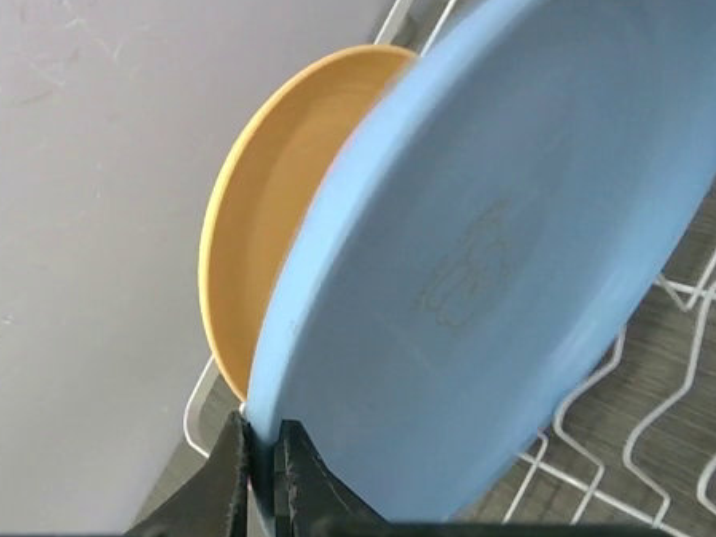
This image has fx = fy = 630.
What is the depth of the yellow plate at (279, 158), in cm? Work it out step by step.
True size ≈ 15.1 cm
Opposite edges: (207, 335), (349, 48)
Apparent size = √((349 − 207)² + (335 − 48)²) = 320 px
Distance from the camera = focal length × true size / apparent size = 630 × 15.1 / 320 = 29.7 cm
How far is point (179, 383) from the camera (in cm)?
53.2
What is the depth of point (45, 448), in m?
0.479
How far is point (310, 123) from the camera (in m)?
0.303
